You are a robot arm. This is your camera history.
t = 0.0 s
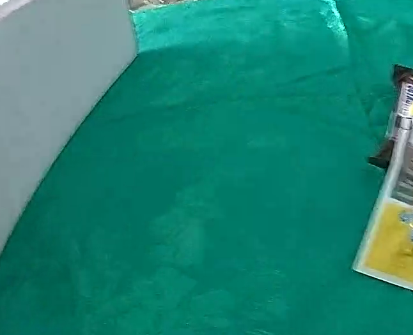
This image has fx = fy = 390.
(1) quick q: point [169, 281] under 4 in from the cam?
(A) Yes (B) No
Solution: B
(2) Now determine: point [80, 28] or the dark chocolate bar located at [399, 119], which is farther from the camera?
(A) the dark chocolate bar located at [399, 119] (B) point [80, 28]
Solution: B
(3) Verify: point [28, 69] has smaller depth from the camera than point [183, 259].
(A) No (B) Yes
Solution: A
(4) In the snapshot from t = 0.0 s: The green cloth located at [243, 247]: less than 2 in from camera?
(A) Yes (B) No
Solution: B
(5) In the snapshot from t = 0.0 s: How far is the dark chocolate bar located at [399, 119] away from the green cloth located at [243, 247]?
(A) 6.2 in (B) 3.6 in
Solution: B
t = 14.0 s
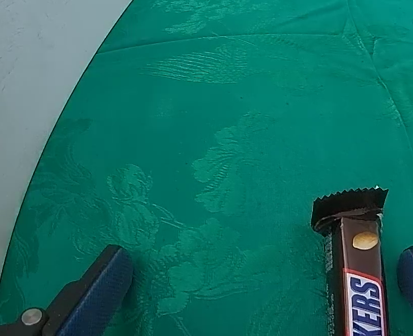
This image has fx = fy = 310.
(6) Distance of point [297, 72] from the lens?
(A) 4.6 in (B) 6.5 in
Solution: B
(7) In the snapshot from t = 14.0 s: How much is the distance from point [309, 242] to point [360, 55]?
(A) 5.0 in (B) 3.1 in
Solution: A
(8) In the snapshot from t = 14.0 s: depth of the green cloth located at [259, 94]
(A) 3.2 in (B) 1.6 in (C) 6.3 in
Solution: C
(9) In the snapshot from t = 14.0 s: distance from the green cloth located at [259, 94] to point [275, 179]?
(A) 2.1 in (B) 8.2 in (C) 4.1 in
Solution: A
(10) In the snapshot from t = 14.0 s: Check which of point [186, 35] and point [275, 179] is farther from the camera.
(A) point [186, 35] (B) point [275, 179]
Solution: A
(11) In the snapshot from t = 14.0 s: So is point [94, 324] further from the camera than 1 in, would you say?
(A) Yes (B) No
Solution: A
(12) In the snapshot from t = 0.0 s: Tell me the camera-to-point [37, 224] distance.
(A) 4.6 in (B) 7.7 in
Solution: B
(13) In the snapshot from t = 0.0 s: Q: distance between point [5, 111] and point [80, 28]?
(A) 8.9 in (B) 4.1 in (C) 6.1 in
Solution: B
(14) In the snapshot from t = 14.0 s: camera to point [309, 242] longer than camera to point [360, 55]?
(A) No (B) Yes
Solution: A
